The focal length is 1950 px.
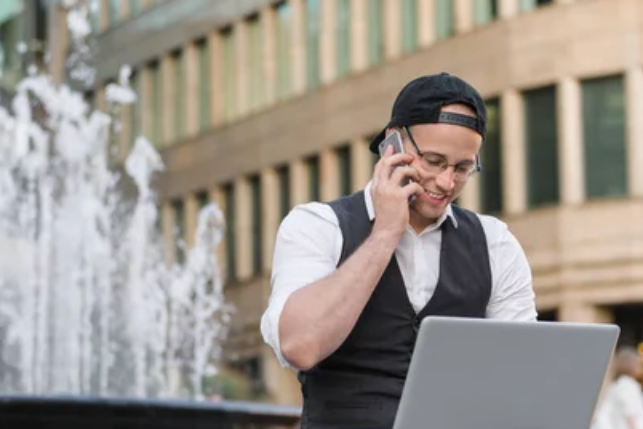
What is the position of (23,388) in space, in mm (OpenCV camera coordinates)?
(-3467, 2017, 22707)

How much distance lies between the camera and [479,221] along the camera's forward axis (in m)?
4.21

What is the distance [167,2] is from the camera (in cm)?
4879

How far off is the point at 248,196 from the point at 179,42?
573 centimetres

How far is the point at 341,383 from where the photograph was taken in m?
3.97

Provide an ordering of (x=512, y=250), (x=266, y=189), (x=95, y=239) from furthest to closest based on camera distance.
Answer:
(x=266, y=189) → (x=95, y=239) → (x=512, y=250)

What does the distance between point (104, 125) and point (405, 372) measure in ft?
171

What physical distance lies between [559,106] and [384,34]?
586 centimetres

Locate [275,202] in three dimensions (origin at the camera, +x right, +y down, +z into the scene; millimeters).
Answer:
(-1001, -264, 42883)

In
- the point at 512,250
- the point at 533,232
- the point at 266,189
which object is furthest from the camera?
the point at 266,189

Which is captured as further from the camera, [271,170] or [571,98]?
[271,170]

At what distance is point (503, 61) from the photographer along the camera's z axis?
35.3 m

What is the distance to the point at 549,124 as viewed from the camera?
3448 centimetres

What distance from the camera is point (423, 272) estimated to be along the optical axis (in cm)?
405

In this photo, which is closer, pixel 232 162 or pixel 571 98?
pixel 571 98

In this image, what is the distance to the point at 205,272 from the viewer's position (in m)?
47.2

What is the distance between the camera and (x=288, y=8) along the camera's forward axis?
42.9 metres

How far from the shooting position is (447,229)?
4112mm

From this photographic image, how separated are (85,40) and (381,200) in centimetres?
4813

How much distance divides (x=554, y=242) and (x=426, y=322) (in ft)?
101

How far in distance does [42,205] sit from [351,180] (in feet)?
25.6

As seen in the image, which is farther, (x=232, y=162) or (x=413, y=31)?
(x=232, y=162)

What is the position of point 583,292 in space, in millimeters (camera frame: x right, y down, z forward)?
(4522, 1341, 33719)
